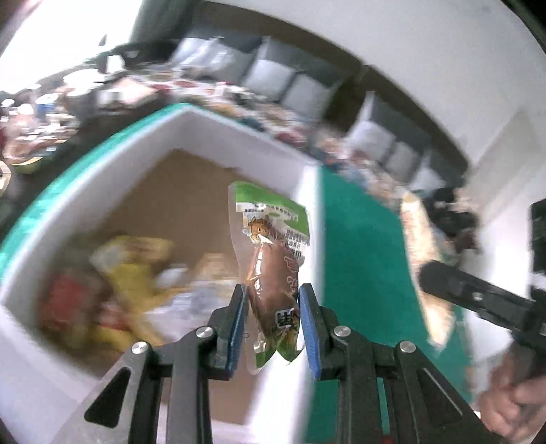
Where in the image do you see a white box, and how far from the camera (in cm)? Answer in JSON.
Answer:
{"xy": [234, 136], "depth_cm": 40.6}

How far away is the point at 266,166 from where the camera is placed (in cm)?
44.2

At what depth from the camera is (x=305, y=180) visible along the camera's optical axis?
413 mm

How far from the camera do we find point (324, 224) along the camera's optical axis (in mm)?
498

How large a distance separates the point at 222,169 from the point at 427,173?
1.521 meters

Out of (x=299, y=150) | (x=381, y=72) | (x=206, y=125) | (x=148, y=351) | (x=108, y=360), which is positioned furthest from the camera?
(x=381, y=72)

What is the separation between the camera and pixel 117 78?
23.15 inches

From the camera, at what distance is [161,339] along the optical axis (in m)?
0.186

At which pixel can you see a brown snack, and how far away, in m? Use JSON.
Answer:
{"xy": [271, 267], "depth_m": 0.127}

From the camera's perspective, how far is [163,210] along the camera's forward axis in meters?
0.323

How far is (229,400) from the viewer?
193 mm

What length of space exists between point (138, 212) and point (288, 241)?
27.0 cm

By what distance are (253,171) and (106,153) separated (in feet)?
1.046

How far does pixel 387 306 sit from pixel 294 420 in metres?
0.380

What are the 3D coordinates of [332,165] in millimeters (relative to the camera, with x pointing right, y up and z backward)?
(269, 260, -939)

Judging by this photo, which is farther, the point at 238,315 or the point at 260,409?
the point at 260,409

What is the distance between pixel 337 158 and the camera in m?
1.019

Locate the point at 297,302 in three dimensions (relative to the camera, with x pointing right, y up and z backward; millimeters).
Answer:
(15, -47, -120)
